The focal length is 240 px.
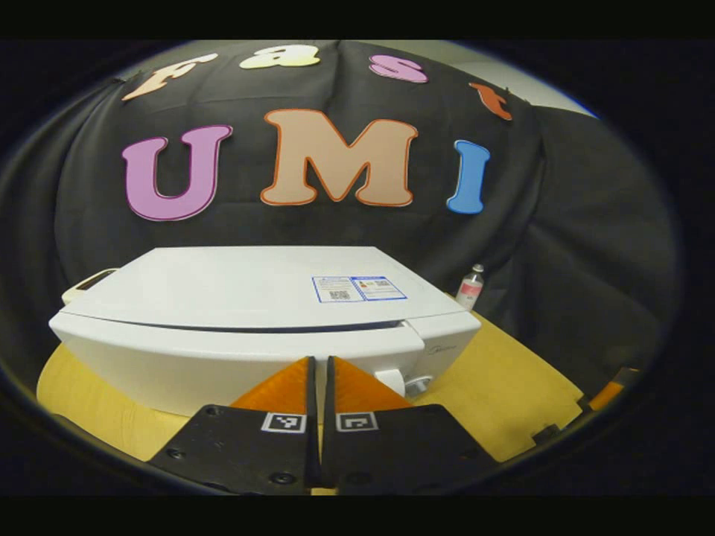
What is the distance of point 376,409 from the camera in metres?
0.080

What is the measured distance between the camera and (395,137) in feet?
1.541

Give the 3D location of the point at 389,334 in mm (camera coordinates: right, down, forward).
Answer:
(25, 56, 170)

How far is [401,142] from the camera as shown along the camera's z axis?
0.477 metres

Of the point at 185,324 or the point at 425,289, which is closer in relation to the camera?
the point at 185,324

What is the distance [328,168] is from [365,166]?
8.3cm

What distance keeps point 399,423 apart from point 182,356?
13.4cm

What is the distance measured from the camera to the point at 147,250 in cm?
43.4

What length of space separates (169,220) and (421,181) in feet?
2.027

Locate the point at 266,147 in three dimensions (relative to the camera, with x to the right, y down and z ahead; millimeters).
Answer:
(-191, -308, 436)

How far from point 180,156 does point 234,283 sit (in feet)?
1.524

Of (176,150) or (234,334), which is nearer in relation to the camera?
(234,334)

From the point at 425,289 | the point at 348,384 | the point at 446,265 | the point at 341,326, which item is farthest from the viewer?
the point at 446,265

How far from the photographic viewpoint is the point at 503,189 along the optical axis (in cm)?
53.8

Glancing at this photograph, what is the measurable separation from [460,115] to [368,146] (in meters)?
0.278

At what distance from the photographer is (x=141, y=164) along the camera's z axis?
0.341 m

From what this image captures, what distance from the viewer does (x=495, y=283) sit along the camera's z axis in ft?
2.129

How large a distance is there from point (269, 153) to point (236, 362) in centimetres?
49.6

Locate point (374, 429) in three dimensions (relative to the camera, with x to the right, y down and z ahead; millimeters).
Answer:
(8, 60, 61)

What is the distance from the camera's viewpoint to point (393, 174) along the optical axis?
51.1 cm

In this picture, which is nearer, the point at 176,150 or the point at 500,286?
the point at 176,150

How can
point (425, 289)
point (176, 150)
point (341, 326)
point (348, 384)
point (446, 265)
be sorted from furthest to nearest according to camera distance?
1. point (446, 265)
2. point (176, 150)
3. point (425, 289)
4. point (341, 326)
5. point (348, 384)

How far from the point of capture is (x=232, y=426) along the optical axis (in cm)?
5.2
